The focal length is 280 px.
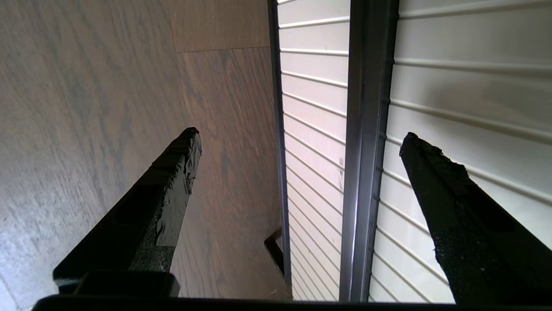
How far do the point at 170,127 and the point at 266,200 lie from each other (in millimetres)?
199

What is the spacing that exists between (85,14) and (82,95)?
8.9cm

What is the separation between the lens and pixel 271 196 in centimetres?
48.1

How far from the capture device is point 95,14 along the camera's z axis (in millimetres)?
304

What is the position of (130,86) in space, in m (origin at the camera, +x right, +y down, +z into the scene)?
(-0.182, -0.087, 0.342)

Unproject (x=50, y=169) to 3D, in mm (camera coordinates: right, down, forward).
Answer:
(-281, 16, 340)

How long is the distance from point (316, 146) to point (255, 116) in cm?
18.4

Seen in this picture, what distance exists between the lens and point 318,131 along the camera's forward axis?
248mm

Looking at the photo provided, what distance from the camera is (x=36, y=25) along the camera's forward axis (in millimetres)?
289

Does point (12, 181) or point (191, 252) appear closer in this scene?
point (12, 181)

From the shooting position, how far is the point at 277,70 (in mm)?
299

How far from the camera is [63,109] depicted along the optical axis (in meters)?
0.32

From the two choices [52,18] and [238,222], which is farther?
[238,222]

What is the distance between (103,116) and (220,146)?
0.503 feet

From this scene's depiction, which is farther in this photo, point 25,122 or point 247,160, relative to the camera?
point 247,160

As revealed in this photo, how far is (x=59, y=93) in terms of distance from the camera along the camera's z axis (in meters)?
0.32

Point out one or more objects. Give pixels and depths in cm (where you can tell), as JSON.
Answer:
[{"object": "brown wooden floor", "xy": [108, 107], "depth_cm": 34.1}, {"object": "bar handle", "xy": [364, 151]}]

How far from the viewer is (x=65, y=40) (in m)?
0.30
